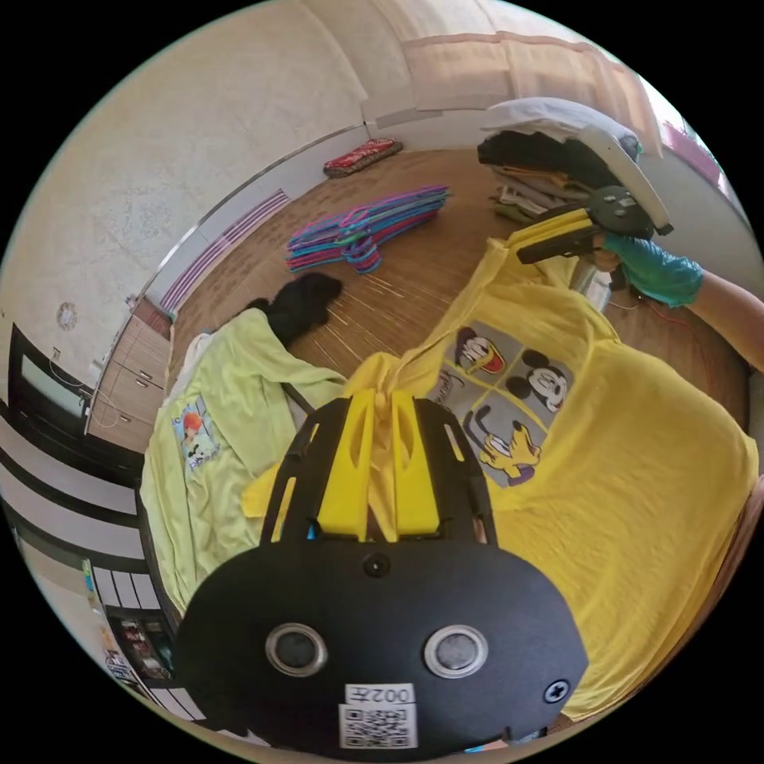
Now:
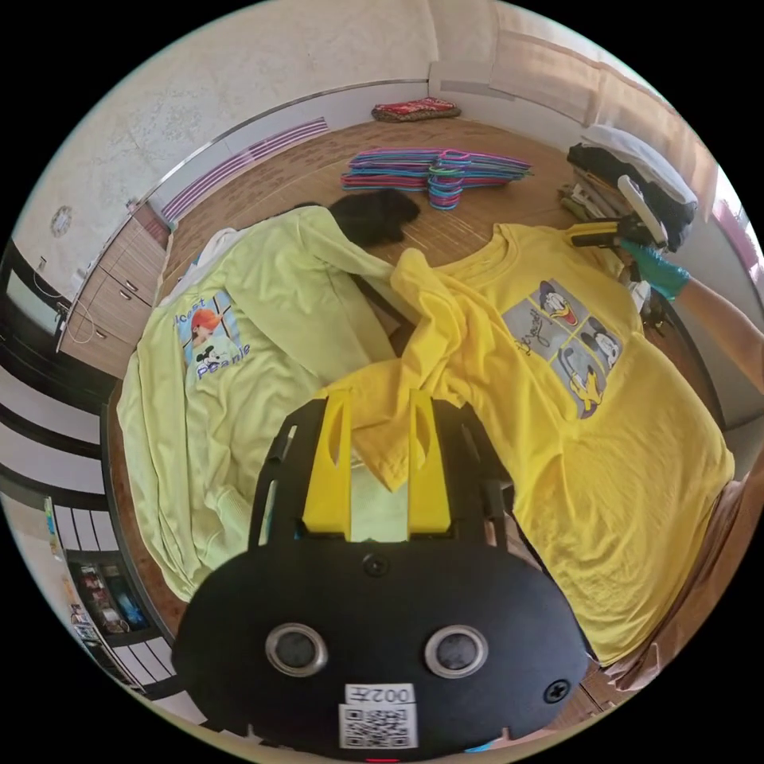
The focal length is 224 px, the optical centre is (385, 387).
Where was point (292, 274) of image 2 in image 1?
[235, 383]
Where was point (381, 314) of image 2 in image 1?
[296, 411]
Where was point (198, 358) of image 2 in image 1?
[189, 454]
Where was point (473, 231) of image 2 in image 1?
[392, 288]
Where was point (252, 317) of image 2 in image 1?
[216, 421]
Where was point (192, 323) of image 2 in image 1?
[184, 425]
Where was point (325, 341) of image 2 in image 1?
[257, 441]
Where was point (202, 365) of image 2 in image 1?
[192, 460]
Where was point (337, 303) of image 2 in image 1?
[265, 406]
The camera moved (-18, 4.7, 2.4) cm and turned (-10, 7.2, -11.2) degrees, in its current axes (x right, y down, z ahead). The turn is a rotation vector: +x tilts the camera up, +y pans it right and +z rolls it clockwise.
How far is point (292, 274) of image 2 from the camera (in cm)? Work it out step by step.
In image 1: (235, 383)
Lens distortion: too large to triangulate
Depth by eye ≈ 30.9 cm
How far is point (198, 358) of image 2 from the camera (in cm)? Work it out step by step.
In image 1: (189, 454)
Lens distortion: too large to triangulate
Depth by eye ≈ 30.6 cm
